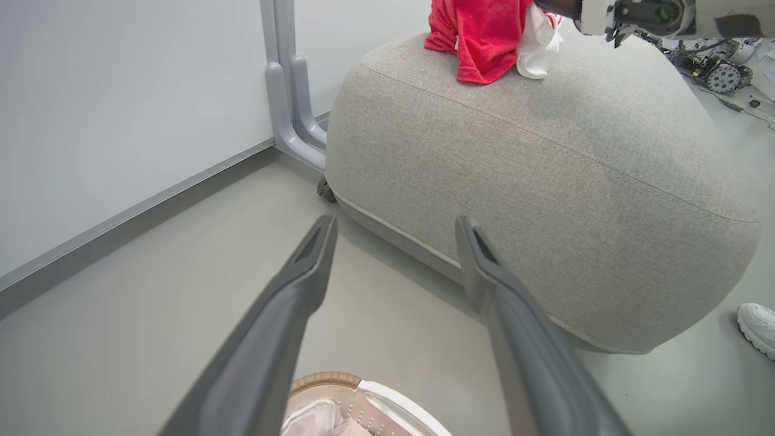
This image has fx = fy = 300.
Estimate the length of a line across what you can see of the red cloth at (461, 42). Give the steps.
Physical size ≈ 12.7 cm
Opposite edges: (425, 42), (519, 42)
Apparent size = 519 - 425 = 94 px
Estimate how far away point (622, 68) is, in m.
0.46
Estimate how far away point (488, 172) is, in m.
0.34
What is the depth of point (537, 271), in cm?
37.1
